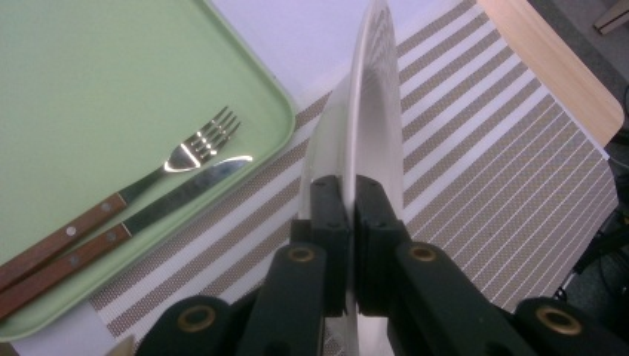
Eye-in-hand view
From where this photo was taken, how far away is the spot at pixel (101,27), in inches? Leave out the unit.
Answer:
10.5
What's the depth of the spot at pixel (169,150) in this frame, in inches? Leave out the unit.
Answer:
10.1
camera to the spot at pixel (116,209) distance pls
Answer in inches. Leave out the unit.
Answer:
9.2
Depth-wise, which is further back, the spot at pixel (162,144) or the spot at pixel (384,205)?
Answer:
spot at pixel (162,144)
